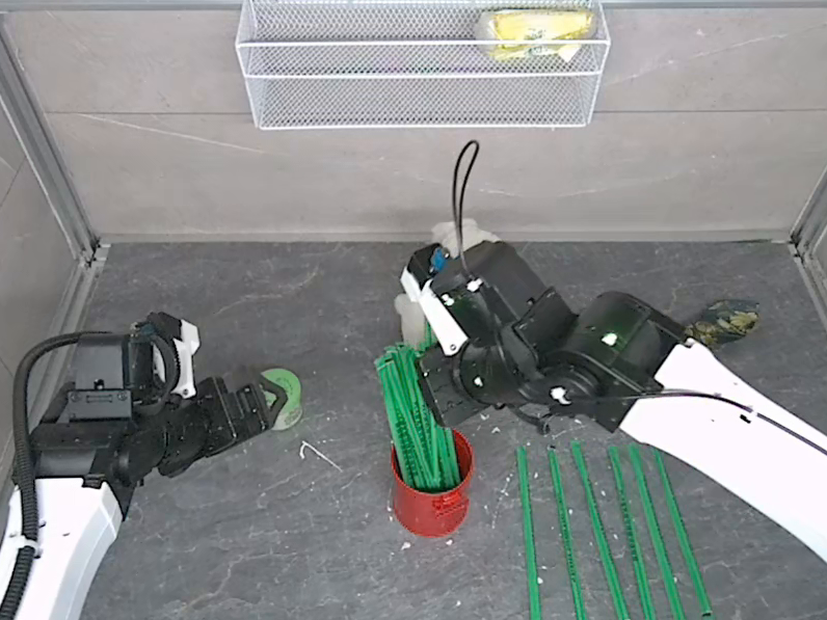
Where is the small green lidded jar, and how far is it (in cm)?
(285, 379), 100.3 cm
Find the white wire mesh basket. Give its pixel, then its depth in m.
(525, 57), 0.908 m
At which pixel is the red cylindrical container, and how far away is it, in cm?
(430, 514), 85.3 cm
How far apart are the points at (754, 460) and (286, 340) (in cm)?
76.0
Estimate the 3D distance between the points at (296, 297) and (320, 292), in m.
0.038
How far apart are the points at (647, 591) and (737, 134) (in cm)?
66.2
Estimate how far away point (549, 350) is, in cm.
53.3
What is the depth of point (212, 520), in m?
0.931
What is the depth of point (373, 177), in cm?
117.8
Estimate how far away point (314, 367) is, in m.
1.073
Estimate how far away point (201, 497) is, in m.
0.947
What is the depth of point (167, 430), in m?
0.659
